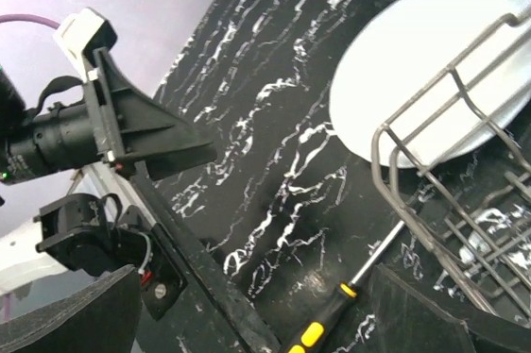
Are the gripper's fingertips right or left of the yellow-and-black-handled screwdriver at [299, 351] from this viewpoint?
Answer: left
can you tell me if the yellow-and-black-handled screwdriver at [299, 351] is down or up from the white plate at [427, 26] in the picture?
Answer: down
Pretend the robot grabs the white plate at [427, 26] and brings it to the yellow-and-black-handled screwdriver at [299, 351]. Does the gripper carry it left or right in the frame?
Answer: left
